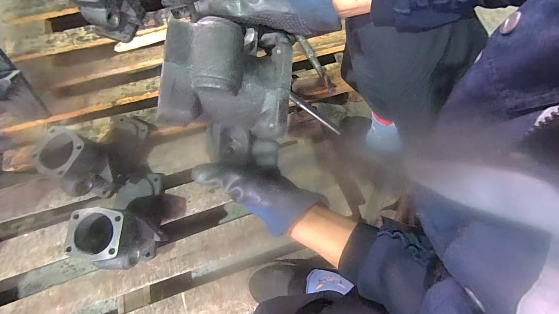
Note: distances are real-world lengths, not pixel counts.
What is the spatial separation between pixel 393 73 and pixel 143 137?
0.559m

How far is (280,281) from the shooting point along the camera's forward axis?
1.720 feet

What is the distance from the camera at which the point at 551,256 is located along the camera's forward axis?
15.2 cm

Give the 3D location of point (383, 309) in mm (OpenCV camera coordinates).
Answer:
(101, 149, 266)

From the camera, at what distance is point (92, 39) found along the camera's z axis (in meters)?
0.743

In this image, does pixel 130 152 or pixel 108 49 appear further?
pixel 108 49

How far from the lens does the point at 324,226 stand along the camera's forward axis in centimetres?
30.9

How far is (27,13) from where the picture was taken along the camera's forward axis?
0.778m

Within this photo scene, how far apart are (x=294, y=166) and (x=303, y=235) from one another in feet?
1.088

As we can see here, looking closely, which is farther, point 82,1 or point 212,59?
point 82,1

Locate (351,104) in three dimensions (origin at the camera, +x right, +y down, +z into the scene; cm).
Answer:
(17.6, -12.7, 66.3)

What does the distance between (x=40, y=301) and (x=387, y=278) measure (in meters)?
0.706

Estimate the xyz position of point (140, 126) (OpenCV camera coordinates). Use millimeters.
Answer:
(-329, -72, 644)

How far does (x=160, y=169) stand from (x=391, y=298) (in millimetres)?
551

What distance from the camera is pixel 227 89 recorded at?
0.950 feet

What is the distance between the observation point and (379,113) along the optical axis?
1.766ft

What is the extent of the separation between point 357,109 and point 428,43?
0.237 metres

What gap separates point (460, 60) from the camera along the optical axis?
441mm

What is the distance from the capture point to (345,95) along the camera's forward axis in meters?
0.662

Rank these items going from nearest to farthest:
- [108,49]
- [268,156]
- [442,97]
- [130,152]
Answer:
[268,156] → [442,97] → [130,152] → [108,49]

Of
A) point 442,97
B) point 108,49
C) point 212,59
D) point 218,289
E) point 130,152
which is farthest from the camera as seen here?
point 108,49

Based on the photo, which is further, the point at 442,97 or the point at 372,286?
the point at 442,97

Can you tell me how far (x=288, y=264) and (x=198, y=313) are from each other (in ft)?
0.695
